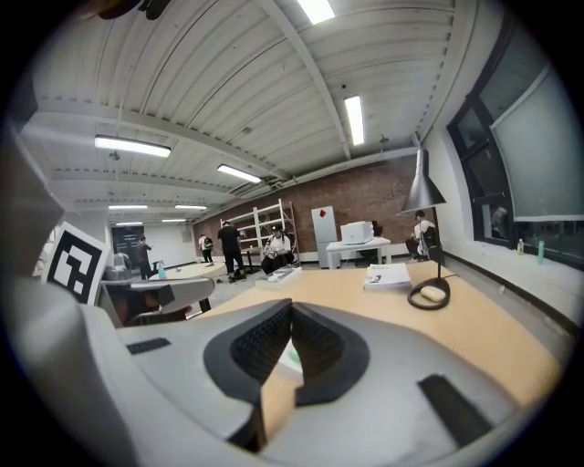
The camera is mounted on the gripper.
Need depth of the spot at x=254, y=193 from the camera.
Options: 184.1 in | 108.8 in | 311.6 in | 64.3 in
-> 184.1 in
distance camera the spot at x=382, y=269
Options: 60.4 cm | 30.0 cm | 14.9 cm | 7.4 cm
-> 60.4 cm
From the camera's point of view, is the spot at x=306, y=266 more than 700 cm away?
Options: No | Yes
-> No
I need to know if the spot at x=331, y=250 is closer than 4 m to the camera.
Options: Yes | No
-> Yes
